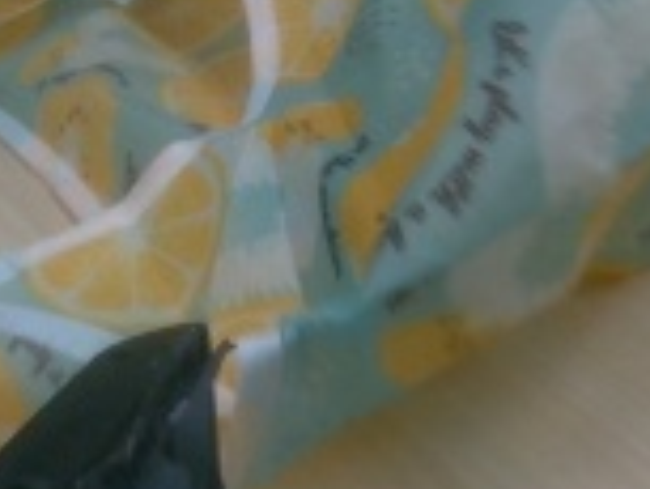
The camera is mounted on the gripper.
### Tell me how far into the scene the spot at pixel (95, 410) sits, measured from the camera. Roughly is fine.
8cm

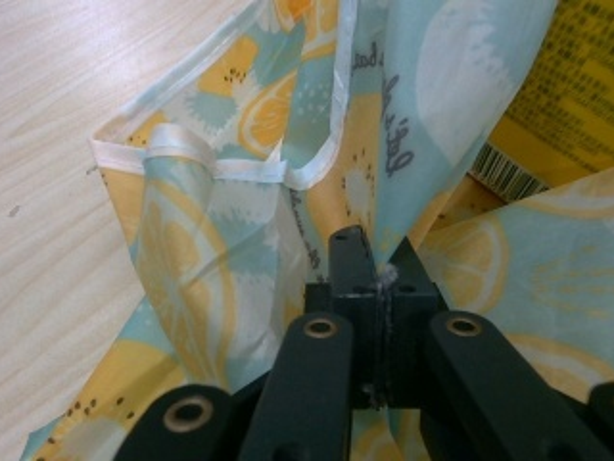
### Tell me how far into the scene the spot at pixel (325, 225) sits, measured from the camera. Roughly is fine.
13cm

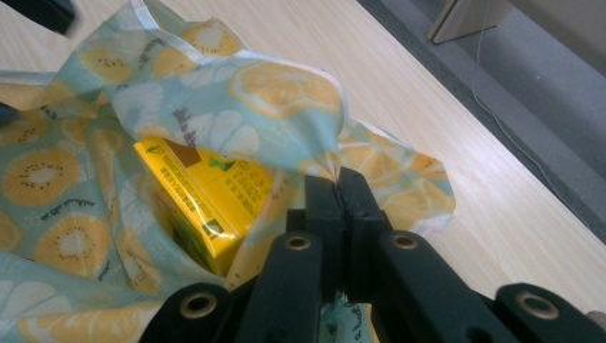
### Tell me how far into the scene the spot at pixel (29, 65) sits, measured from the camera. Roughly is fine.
27cm

